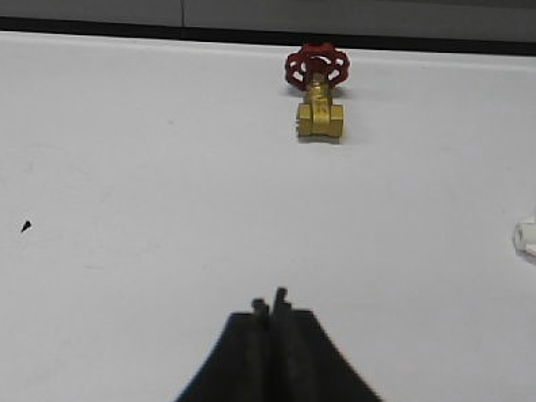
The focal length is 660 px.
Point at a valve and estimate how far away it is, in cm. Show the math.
Pixel: (315, 68)
Edges: (314, 138), (318, 44)
Span in the image = sqrt((318 - 314)^2 + (138 - 44)^2) = 94 px
Real span: about 7.5 cm
Distance = focal length * real span / span in the image = 660 * 7.5 / 94 = 52.7 cm
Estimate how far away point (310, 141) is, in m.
0.510
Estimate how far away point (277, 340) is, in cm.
11.4
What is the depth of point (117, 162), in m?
0.481
